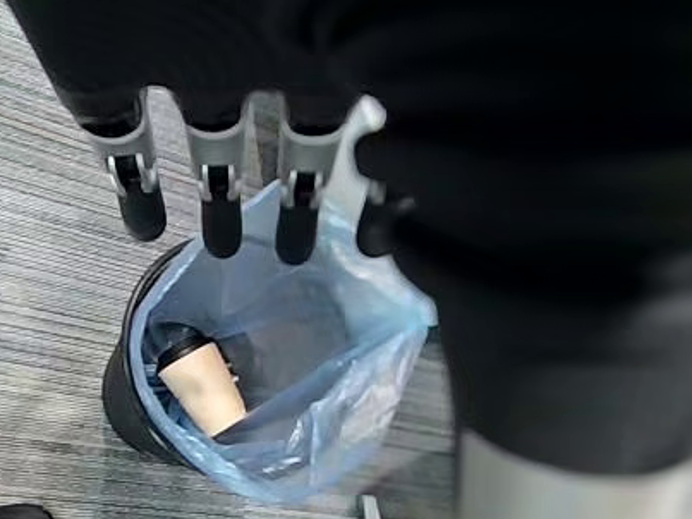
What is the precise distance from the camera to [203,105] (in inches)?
4.99

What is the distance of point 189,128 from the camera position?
15.0 cm

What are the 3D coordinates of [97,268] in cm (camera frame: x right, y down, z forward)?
(-29.3, 1.1, 61.6)

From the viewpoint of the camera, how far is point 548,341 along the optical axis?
0.218 ft

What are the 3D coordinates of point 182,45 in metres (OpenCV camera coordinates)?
(-0.026, -0.034, 0.090)

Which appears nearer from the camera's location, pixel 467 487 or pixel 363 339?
pixel 467 487

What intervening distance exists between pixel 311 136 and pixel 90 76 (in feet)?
0.207

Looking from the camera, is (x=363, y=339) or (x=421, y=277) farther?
(x=363, y=339)

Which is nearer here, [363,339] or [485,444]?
[485,444]

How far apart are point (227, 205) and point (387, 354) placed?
1.087 ft

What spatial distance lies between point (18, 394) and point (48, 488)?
0.346ft

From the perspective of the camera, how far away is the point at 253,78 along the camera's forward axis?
0.319 ft

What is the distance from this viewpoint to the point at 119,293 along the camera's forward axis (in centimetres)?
62.1

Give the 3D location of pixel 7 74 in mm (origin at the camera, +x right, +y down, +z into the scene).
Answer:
(-399, -216, 642)

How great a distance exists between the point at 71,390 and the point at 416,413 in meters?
0.484

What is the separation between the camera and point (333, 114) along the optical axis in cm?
13.0

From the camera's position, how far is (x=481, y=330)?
0.071 meters

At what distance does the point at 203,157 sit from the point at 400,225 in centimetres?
10.0

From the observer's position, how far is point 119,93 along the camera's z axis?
0.104 meters

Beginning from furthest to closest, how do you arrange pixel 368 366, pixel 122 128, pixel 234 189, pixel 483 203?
pixel 368 366
pixel 234 189
pixel 122 128
pixel 483 203

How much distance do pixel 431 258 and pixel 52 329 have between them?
1.978 feet

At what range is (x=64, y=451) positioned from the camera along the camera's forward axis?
53.8 centimetres

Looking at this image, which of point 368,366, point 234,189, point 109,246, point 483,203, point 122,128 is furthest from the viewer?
point 109,246
